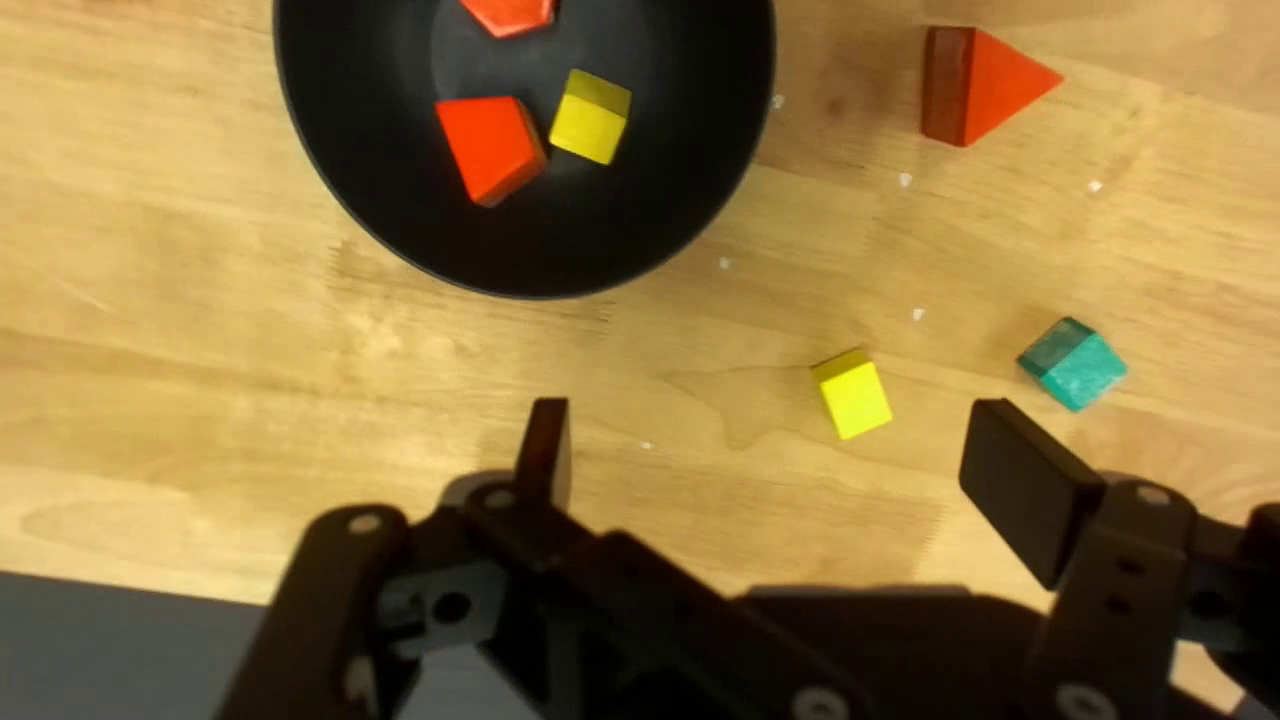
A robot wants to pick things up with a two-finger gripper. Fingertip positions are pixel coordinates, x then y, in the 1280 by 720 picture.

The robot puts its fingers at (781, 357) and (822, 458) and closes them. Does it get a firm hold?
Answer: No

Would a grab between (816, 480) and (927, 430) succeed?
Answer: No

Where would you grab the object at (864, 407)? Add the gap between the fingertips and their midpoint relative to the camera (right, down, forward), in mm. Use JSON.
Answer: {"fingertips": [[803, 409], [893, 372]], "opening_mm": 50, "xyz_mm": [107, 14, 385]}

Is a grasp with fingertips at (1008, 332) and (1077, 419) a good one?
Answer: Yes

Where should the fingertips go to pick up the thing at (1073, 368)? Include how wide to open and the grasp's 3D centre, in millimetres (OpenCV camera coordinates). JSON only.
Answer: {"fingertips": [[1029, 403], [1116, 330]], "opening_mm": 55, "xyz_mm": [225, 2, 385]}

